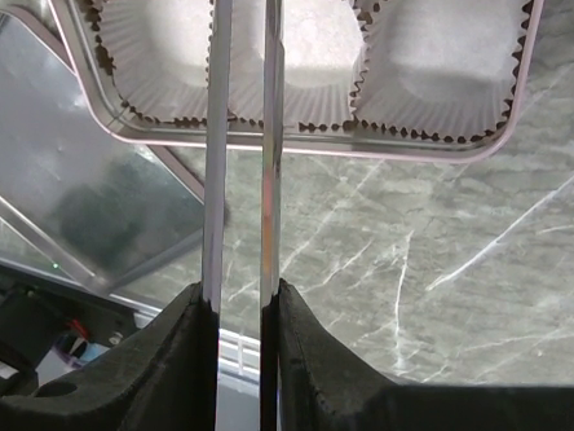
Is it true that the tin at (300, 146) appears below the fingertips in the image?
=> No.
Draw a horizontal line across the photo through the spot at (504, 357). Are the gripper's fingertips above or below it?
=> Above.
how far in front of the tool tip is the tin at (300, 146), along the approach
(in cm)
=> 8.4 cm.
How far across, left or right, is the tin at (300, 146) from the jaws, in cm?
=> 2.3 cm to the right.
